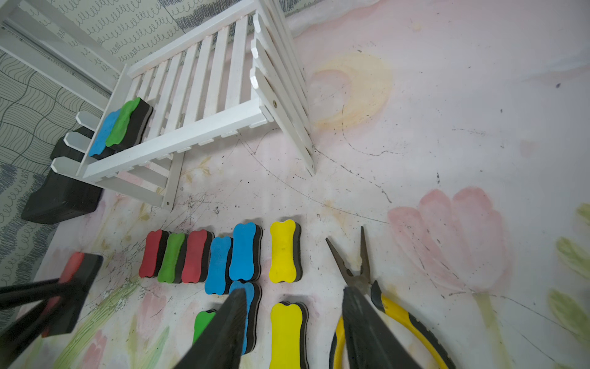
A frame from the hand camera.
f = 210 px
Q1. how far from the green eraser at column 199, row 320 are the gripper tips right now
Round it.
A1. 0.24 metres.

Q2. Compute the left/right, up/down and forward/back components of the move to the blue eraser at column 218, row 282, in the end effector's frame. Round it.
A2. Left by 0.10 metres, down by 0.15 metres and forward by 0.13 metres.

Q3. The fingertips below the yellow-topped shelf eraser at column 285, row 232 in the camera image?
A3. Yep.

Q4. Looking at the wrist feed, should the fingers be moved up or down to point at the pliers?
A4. Down.

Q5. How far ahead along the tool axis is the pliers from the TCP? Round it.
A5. 0.07 metres.

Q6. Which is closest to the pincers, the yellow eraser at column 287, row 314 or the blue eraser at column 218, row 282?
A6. The yellow eraser.

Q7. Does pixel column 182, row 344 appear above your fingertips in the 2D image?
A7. Nope.

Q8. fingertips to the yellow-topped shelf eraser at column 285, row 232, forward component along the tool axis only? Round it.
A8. 0.15 metres.

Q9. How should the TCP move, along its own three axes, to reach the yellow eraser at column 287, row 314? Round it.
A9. Left by 0.01 metres, down by 0.14 metres and forward by 0.08 metres.

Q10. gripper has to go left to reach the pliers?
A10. Nope.

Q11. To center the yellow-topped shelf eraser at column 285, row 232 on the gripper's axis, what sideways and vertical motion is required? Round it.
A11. Left by 0.01 metres and down by 0.09 metres.

